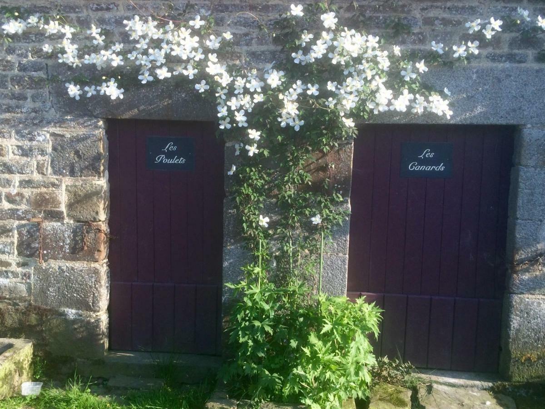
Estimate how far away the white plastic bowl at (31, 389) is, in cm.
385.4
